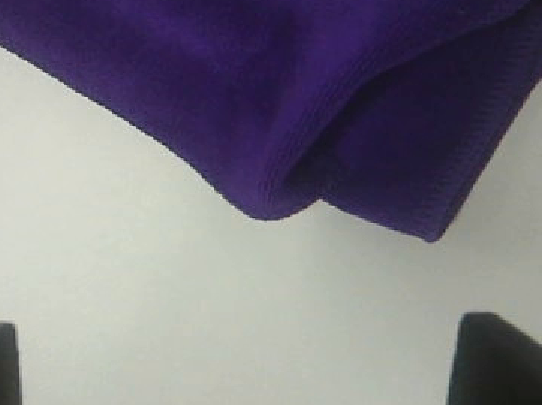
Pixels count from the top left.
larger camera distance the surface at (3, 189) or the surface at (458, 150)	surface at (3, 189)
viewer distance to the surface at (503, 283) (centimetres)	24.0
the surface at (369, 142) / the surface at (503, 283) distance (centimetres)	6.2
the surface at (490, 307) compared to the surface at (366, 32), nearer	surface at (366, 32)
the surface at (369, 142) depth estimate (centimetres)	22.6
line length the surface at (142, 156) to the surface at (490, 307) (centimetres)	12.4
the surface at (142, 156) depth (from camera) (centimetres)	25.7
